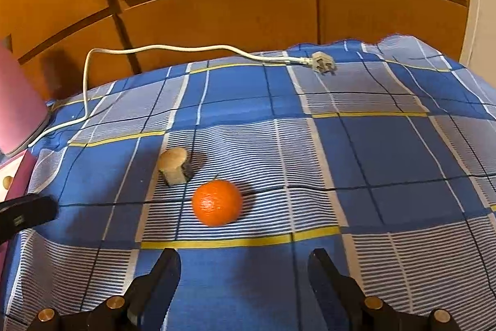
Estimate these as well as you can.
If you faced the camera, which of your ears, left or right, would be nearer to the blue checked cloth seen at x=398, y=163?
left
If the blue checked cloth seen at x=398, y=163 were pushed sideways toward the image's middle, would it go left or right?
left
